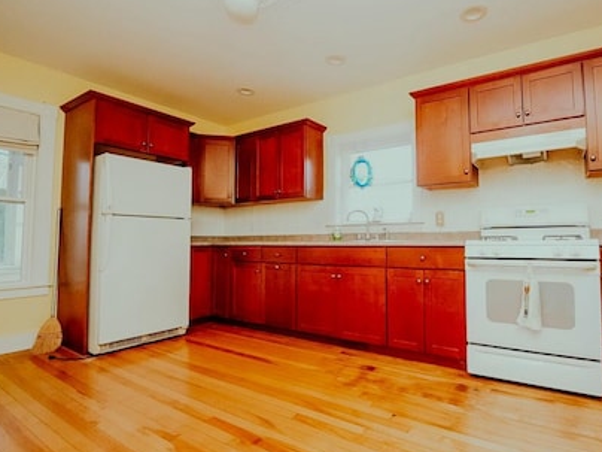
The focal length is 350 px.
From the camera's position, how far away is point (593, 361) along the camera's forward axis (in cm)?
169

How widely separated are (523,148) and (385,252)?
1.26 metres

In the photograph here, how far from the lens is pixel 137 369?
8.94 ft

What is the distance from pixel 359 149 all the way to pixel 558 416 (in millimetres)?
2805

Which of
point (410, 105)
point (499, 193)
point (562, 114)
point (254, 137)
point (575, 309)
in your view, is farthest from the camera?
point (254, 137)

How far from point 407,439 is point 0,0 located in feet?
11.7

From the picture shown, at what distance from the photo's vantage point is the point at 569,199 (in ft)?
7.40

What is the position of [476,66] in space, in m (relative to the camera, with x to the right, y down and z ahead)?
(1.56, -1.41, 2.79)

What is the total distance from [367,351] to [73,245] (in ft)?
8.72

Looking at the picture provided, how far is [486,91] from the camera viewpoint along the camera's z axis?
7.88 ft

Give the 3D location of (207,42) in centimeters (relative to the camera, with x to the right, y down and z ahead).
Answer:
(-68, -145, 288)

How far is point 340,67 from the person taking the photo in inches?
124

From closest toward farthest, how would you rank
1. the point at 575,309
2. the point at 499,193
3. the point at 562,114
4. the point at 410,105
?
1. the point at 575,309
2. the point at 562,114
3. the point at 499,193
4. the point at 410,105

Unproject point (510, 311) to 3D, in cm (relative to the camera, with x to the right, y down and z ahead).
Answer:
(133, 53, 199)

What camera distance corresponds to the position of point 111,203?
10.3 feet

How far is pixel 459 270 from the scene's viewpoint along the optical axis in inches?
88.2

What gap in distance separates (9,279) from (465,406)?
3.72 meters

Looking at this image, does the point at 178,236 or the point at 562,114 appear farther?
the point at 178,236

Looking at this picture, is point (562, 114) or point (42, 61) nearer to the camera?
point (562, 114)

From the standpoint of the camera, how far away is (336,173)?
3.75 meters

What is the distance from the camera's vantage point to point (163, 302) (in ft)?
11.3

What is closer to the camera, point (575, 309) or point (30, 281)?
point (575, 309)

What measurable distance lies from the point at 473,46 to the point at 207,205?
3.40m
